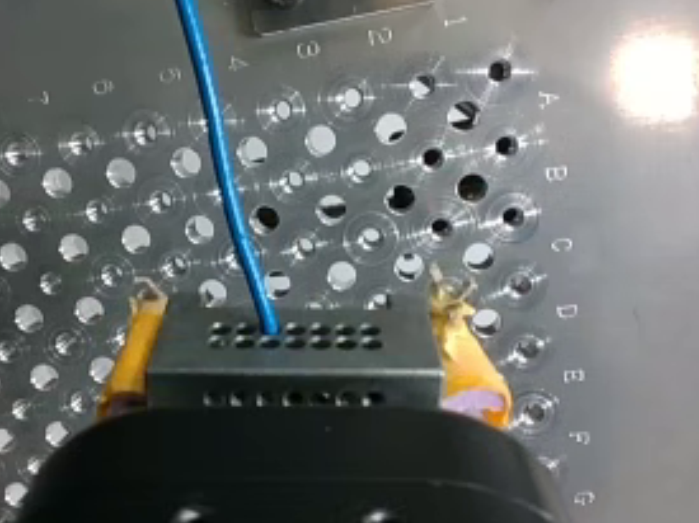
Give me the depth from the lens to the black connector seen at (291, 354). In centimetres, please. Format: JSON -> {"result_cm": 11.3}
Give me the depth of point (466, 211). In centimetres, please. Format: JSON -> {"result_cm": 22.2}
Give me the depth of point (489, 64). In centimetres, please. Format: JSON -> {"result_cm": 21.3}
